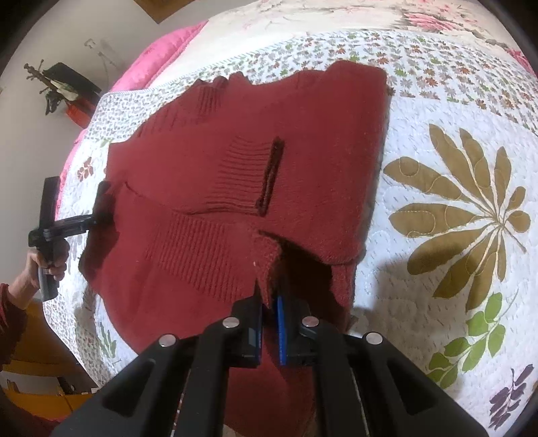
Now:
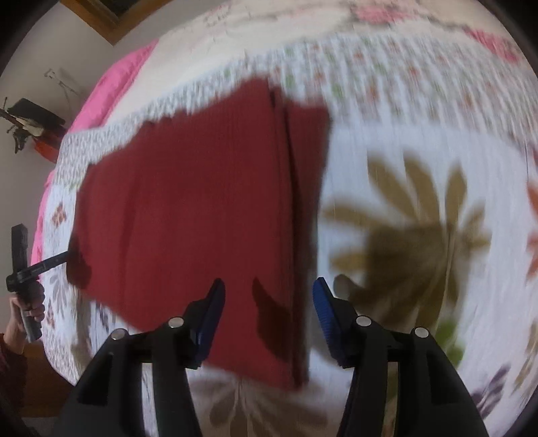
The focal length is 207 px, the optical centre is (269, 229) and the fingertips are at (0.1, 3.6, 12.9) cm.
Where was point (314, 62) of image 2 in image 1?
[376, 46]
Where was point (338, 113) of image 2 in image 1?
[401, 89]
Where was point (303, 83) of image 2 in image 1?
[367, 61]
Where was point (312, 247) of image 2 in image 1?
[375, 201]
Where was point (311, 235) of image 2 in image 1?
[374, 189]
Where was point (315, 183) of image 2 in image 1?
[382, 142]
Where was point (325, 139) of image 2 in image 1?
[390, 108]
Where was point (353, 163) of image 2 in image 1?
[416, 131]
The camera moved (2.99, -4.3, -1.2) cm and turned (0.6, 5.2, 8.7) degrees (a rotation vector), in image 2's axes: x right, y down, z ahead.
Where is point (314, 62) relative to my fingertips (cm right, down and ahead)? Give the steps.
In image 1: (376, 46)
Lens distortion: too large to triangulate
Depth ~ 17.0 cm
Right of the camera ~ 5.1 cm
Down from the camera ~ -18.5 cm
From the fingertips = (right, down, depth) - fingertips = (5.1, -18.5, 17.0) - (0.1, 3.6, 12.9) = (5.0, -22.1, 4.1) cm
Between the fingers? no
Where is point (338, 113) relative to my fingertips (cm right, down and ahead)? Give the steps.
In image 1: (401, 89)
Lens distortion: too large to triangulate
Depth ~ 15.1 cm
Right of the camera ~ 6.0 cm
Down from the camera ~ -9.9 cm
From the fingertips = (right, down, depth) - fingertips = (6.0, -9.9, 15.1) - (0.1, 3.6, 12.9) = (5.9, -13.5, 2.2) cm
Between the fingers? no
